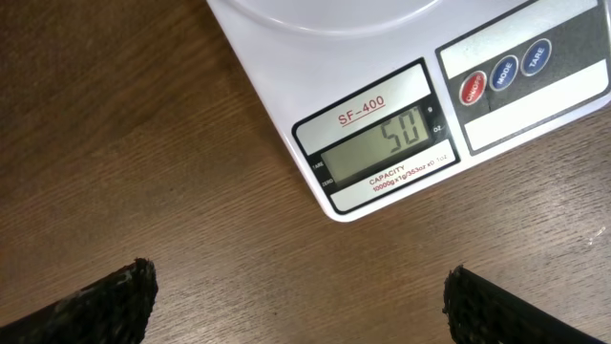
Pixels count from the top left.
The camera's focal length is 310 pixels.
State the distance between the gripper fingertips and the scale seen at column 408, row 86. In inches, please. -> 3.9
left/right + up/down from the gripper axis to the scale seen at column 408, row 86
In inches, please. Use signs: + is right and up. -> [+1.9, +1.8]
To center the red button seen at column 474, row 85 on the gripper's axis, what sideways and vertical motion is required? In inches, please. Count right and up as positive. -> [+3.1, +1.8]
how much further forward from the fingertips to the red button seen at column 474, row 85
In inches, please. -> 3.0
